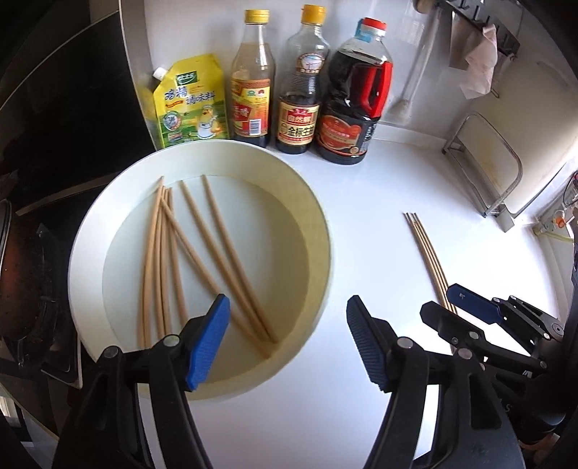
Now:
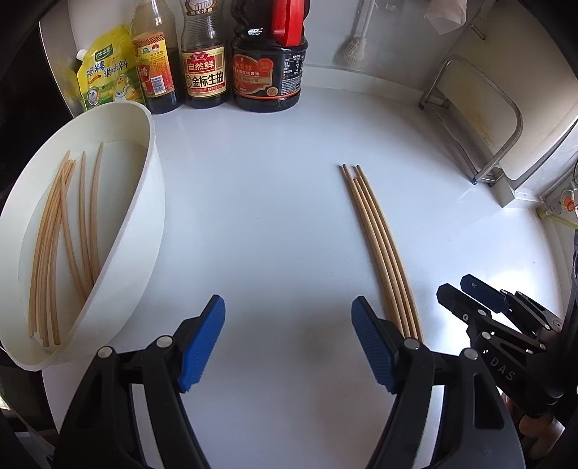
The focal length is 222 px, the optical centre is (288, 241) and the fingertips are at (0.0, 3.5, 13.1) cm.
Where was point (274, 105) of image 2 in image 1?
[349, 159]
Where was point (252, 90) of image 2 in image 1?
[339, 147]
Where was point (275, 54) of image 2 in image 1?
[362, 122]
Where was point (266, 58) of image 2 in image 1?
[357, 125]
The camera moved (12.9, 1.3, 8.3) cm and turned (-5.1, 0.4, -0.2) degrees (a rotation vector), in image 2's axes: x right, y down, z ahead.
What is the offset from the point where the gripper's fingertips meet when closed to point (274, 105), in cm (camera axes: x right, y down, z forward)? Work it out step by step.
Same point in image 1: (349, 159)
Lens distortion: too large to triangulate
Depth by eye ≈ 25.9 cm
Right of the camera ≈ -1.9 cm
Down from the camera ≈ -18.5 cm
From the fingertips = (right, down, depth) - fingertips = (-1.9, -18.5, 25.9) - (0.0, 3.5, 13.1) = (-1.9, -22.0, 12.8) cm
If I closed now, would that point be between the fingertips? no
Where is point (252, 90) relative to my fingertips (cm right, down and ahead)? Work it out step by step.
Same point in image 1: (339, 147)
Lens distortion: too large to triangulate
Depth by eye ≈ 23.6 cm
Right of the camera ≈ -4.7 cm
Down from the camera ≈ -19.7 cm
From the fingertips = (right, down, depth) - fingertips = (-4.7, -19.7, 23.6) - (0.0, 3.5, 13.1) = (-4.7, -23.2, 10.5) cm
If I closed now, would that point be between the fingertips? no
